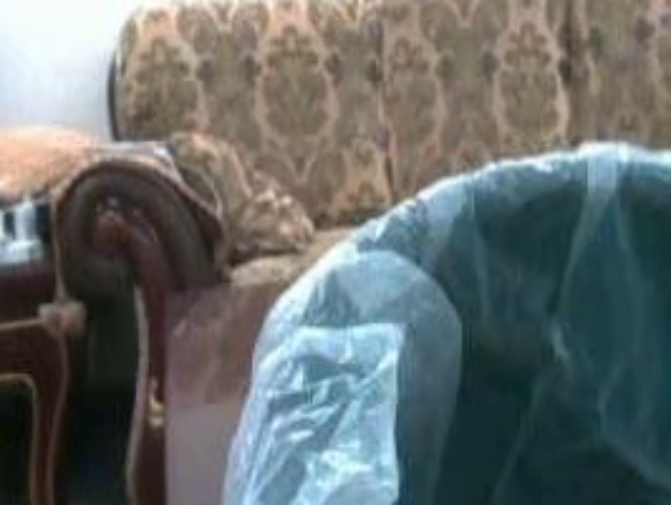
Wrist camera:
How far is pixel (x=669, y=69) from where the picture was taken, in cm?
249.7 centimeters
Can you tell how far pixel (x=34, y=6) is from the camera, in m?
2.466 meters
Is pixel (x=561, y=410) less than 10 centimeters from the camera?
No
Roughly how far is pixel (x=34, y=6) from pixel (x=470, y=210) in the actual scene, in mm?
2481 millimeters
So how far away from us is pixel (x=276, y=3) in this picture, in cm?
236.3 centimeters
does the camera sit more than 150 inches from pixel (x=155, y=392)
No
